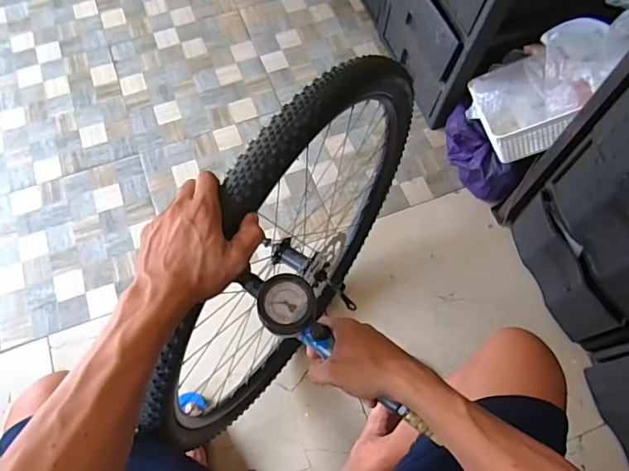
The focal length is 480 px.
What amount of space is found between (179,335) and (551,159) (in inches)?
30.78

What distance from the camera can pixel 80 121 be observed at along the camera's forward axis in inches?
51.26

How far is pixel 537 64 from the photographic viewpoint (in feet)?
3.398

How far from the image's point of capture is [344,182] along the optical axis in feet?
4.145

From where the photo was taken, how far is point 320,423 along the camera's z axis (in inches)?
39.37

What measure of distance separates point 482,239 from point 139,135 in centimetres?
93.2

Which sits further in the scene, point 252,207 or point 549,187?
point 549,187

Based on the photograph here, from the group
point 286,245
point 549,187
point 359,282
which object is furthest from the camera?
point 359,282

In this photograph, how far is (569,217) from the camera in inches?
36.68

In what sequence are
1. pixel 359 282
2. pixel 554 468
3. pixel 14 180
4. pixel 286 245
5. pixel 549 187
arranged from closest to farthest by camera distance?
1. pixel 554 468
2. pixel 286 245
3. pixel 549 187
4. pixel 359 282
5. pixel 14 180

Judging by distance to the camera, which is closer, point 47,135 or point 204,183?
point 204,183

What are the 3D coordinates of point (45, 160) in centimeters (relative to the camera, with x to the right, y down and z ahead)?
(-70.7, -19.7, 125.4)

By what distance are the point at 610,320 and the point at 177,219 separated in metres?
0.850

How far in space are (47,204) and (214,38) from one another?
0.666m

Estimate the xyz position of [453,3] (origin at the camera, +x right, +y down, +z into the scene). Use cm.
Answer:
(30.2, -50.2, 103.4)

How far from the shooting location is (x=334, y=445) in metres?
0.983

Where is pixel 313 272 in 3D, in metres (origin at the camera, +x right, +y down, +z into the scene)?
(-0.002, 0.058, 0.750)

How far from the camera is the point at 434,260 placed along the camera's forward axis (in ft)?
3.762

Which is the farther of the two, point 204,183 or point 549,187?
point 549,187

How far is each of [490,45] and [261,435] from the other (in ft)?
3.155

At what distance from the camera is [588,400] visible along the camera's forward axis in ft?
3.299

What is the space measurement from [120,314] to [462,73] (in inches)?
38.00

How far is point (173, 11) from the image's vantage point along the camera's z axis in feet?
4.786
